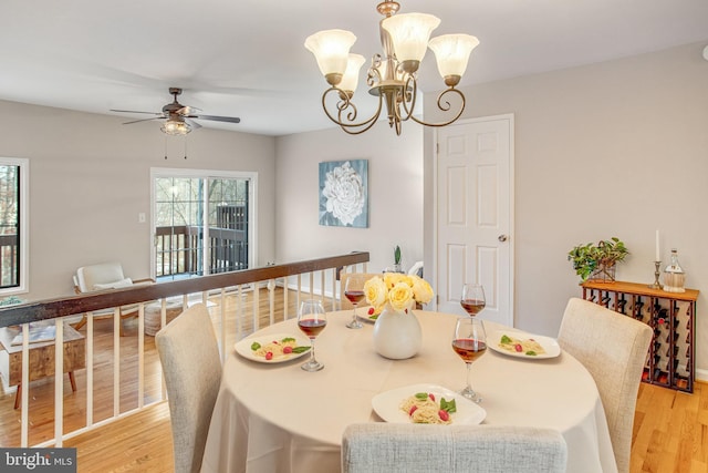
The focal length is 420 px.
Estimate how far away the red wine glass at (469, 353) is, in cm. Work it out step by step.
Edges: (471, 316), (471, 400)
Actual size ≈ 22.9 cm
Apparent size = 400 - 316 = 84 px
Depth = focal length × actual size / apparent size = 420 × 22.9 / 84 = 114.5 cm
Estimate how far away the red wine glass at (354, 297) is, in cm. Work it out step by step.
Edges: (355, 273), (352, 329)
Actual size ≈ 24.1 cm
Apparent size = √((355 - 352)² + (329 - 273)²) = 56 px
Depth = focal length × actual size / apparent size = 420 × 24.1 / 56 = 180.8 cm
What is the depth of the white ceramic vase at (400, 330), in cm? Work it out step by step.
Edges: (391, 308), (391, 359)
Actual size ≈ 17.7 cm
Apparent size = 359 - 308 = 51 px
Depth = focal length × actual size / apparent size = 420 × 17.7 / 51 = 145.8 cm
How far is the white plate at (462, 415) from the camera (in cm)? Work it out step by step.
Edges: (371, 406), (485, 410)
Actual size ≈ 29.4 cm
Apparent size = √((485 - 371)² + (410 - 406)²) = 114 px
Depth = focal length × actual size / apparent size = 420 × 29.4 / 114 = 108.3 cm
